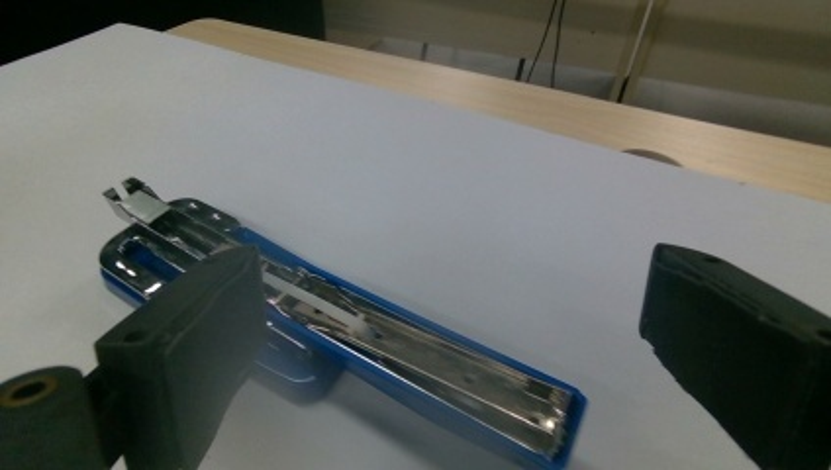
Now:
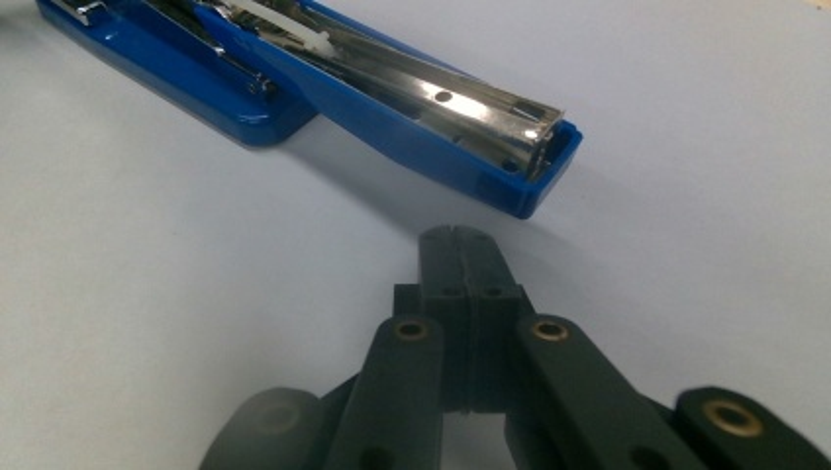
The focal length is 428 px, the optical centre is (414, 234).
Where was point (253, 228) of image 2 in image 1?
out of view
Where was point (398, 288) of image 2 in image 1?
out of view
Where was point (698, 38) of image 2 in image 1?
[656, 228]
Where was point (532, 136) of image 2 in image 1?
[550, 426]
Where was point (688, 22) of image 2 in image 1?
[645, 213]
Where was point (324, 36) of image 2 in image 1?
[360, 317]
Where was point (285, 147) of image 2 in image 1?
[329, 399]
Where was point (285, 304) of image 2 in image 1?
out of view
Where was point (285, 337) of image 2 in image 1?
out of view
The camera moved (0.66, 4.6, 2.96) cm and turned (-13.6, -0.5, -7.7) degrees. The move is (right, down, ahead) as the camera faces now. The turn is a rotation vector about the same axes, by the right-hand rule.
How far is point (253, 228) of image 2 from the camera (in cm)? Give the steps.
Match in image 1: out of view, so can't triangulate
Depth ≈ 12.2 cm
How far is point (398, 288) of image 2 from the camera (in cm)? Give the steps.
Match in image 1: out of view, so can't triangulate
Depth ≈ 8.4 cm
